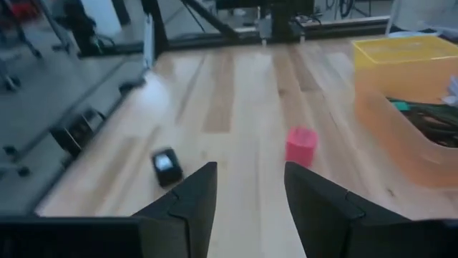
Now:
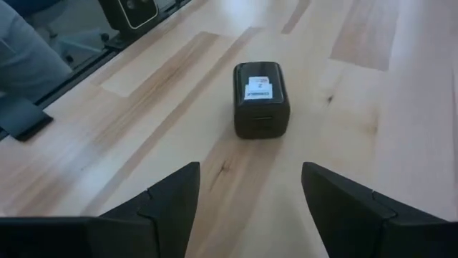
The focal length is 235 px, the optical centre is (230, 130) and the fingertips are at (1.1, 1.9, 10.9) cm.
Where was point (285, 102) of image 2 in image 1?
[178, 165]
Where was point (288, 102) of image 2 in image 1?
[179, 165]
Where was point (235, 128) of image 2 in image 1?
[159, 183]
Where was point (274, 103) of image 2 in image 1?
[173, 168]
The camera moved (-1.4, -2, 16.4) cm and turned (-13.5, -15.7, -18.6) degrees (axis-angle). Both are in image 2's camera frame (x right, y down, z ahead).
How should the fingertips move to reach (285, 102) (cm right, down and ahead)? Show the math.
Match in image 1: (178, 165)
Lens distortion: small
With the camera's turn undone = (178, 165) rotated by (13.5, 15.7, 18.6) degrees = (243, 102)
Parallax in x = 243 − 285 = -42 px
Pixels from centre = 243 − 230 = 13 px
Depth = (focal length × move right − pixels from centre × move ahead) / parallax = (235 × (-1.4) − 13 × 16.4) / (-42) = (-329 − 213.2) / (-42) = -542.2 / (-42) = 12.9 cm
Right of the camera = (x − centre x) × depth / focal length = (285 − 230) × 12.9 / 235 = 3.0 cm
Down from the camera = (y − centre y) × depth / focal length = (102 − 130) × 12.9 / 235 = -1.5 cm
Offset = (right, down, depth) − fingertips = (3.0, -1.5, 12.9) − (1.1, 1.9, 10.9) = (1.9, -3.4, 2.0) cm
Between the fingers? no
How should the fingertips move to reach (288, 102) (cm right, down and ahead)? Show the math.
Match in image 1: (179, 165)
Lens distortion: small
With the camera's turn undone = (179, 165) rotated by (13.5, 15.7, 18.6) degrees = (244, 102)
Parallax in x = 244 − 288 = -44 px
Pixels from centre = 244 − 230 = 14 px
Depth = (focal length × move right − pixels from centre × move ahead) / parallax = (235 × (-1.4) − 14 × 16.4) / (-44) = (-329 − 229.6) / (-44) = -558.6 / (-44) = 12.7 cm
Right of the camera = (x − centre x) × depth / focal length = (288 − 230) × 12.7 / 235 = 3.1 cm
Down from the camera = (y − centre y) × depth / focal length = (102 − 130) × 12.7 / 235 = -1.5 cm
Offset = (right, down, depth) − fingertips = (3.1, -1.5, 12.7) − (1.1, 1.9, 10.9) = (2.0, -3.4, 1.8) cm
Between the fingers? no
